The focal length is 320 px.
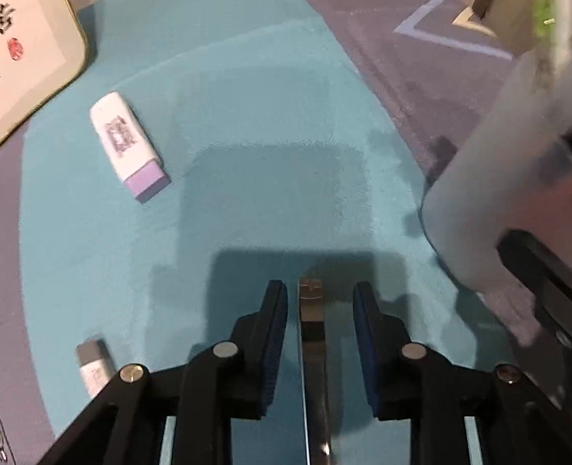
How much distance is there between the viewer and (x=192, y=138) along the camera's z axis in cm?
16.6

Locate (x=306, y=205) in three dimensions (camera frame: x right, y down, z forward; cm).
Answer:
(1.0, -1.3, 15.0)

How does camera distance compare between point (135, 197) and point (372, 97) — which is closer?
point (135, 197)

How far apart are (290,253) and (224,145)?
69mm

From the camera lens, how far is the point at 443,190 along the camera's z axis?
0.119 m

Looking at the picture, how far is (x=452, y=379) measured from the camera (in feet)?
0.206

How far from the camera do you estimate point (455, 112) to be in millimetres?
165

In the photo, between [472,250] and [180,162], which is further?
[180,162]

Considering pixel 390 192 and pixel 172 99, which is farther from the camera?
pixel 172 99

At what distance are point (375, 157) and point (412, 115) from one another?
0.040 meters

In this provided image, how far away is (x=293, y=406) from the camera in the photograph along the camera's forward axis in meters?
0.122

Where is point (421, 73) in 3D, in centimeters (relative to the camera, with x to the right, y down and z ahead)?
(8.8, -10.6, 17.5)

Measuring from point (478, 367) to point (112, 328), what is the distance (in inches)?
7.00

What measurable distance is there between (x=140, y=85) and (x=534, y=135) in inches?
8.65

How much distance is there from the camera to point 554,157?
5.7 cm

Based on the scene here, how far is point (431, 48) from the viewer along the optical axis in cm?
18.3

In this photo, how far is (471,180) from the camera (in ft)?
0.309

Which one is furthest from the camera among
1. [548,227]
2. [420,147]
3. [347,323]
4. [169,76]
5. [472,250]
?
[169,76]

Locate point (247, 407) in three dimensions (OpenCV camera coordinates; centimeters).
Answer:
(-1.1, 4.4, 7.0)

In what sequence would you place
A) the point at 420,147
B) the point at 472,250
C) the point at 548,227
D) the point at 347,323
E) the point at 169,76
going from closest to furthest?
the point at 548,227
the point at 472,250
the point at 347,323
the point at 420,147
the point at 169,76

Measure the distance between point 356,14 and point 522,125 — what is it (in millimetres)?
193

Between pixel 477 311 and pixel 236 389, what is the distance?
0.118 metres

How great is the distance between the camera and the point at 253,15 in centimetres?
20.0
